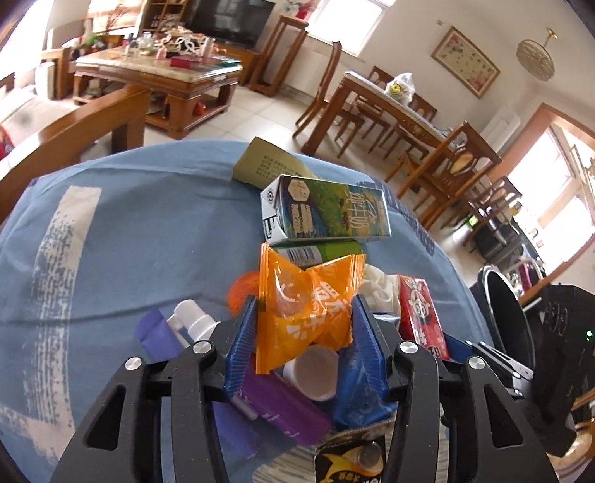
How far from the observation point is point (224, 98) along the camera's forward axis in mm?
1766

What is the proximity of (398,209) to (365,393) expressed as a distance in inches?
11.53

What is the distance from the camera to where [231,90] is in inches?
67.76

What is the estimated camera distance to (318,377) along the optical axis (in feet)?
0.390

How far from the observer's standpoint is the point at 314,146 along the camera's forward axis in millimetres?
1868

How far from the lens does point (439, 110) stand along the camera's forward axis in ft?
8.231

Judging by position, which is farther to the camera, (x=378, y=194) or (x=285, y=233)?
(x=378, y=194)

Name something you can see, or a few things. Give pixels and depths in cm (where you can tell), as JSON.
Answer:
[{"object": "purple packet", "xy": [285, 408], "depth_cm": 10.4}, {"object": "olive box", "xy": [266, 164], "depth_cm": 21.4}, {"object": "red carton", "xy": [421, 315], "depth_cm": 18.2}, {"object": "green can", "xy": [320, 251], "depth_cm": 18.6}, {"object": "black bin", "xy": [506, 315]}, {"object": "blue cloth", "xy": [127, 238], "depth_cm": 14.4}]

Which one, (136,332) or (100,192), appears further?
(100,192)

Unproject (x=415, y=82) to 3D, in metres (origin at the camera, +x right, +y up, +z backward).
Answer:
(1.548, 2.119, -2.369)

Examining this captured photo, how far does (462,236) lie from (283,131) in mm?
2385

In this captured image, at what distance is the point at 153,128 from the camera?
1346mm

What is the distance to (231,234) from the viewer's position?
0.614 feet

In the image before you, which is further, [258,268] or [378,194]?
[378,194]

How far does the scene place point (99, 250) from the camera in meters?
0.127

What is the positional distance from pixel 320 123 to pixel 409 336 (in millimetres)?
1854

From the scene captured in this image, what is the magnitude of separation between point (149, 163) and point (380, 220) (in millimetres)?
236

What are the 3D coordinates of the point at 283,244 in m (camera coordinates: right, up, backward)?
(-0.010, -0.003, -0.179)
